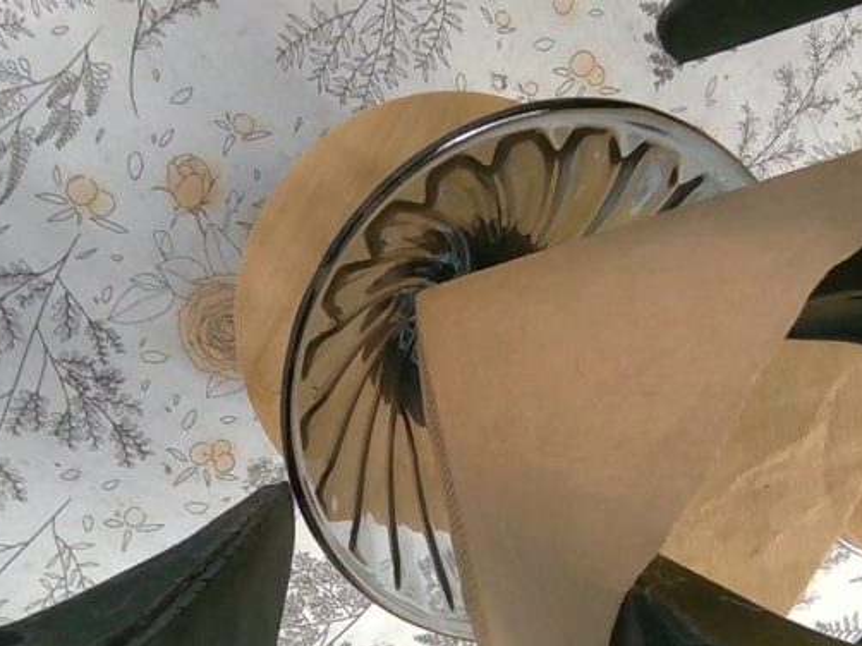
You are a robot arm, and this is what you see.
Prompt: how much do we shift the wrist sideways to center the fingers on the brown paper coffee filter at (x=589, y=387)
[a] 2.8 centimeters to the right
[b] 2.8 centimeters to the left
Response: a

